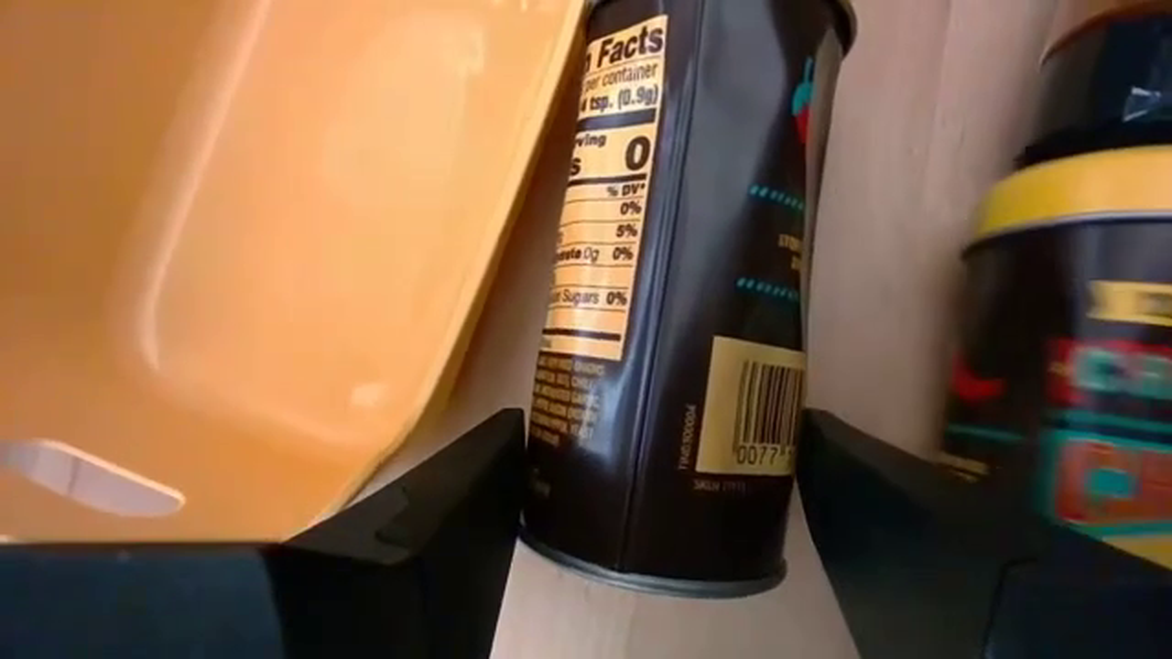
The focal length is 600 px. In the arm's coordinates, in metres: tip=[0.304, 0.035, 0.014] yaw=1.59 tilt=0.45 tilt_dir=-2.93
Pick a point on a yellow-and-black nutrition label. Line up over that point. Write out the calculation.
Yellow-and-black nutrition label: at (601, 238)
Going straight down, the gripper lands at: (646, 439)
Error right in the picture ≈ -0.006 m
Error up in the picture ≈ 0.031 m
Picture right, in the arm's axes = (cos(yaw), sin(yaw)) = (cos(1.59), sin(1.59)) = (-0.019, 1.000)
Picture up, in the arm's axes = (-sin(yaw), cos(yaw)) = (-1.000, -0.019)
Move = error right × picture right + error up × picture up = -0.006 × (-0.019, 1.000) + 0.031 × (-1.000, -0.019) = (-0.031, -0.007) m
Goal = tip + move = (0.304, 0.035) + (-0.031, -0.007) = (0.273, 0.028) m
Distance to move = √((-0.031)² + (-0.007)²) = 0.032 m
Lined up before moving (within 0.02 m)? 0.032 ≥ 0.02, so no
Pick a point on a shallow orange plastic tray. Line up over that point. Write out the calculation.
Shallow orange plastic tray: at (257, 238)
Going straight down, the gripper lands at: (646, 439)
Error right in the picture ≈ -0.092 m
Error up in the picture ≈ 0.045 m
Picture right, in the arm's axes = (cos(yaw), sin(yaw)) = (cos(1.59), sin(1.59)) = (-0.019, 1.000)
Picture up, in the arm's axes = (-sin(yaw), cos(yaw)) = (-1.000, -0.019)
Move = error right × picture right + error up × picture up = -0.092 × (-0.019, 1.000) + 0.045 × (-1.000, -0.019) = (-0.043, -0.093) m
Goal = tip + move = (0.304, 0.035) + (-0.043, -0.093) = (0.261, -0.058) m
Distance to move = √((-0.043)² + (-0.093)²) = 0.102 m
Lined up before moving (within 0.02 m)? 0.102 ≥ 0.02, so no
